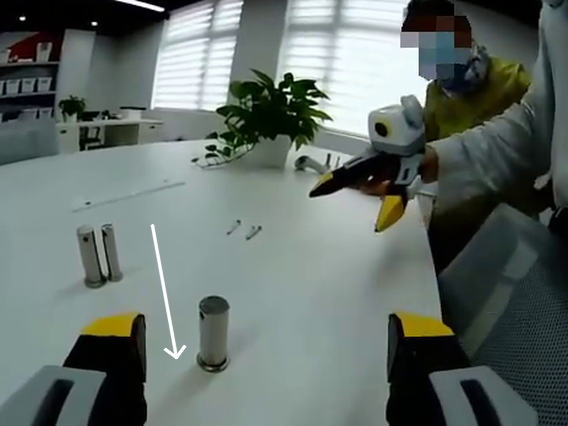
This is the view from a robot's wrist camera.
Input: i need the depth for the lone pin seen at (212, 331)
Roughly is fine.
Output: Approx. 15 cm.
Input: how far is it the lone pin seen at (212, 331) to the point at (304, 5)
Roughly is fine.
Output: Approx. 313 cm.
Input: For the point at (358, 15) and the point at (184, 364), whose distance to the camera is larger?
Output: The point at (358, 15).
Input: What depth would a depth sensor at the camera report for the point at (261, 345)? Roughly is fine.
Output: Approx. 20 cm.
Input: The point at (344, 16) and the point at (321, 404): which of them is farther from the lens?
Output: The point at (344, 16).
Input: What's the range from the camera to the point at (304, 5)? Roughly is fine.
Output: Approx. 218 cm.
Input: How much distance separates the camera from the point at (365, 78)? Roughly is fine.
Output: Approx. 217 cm.
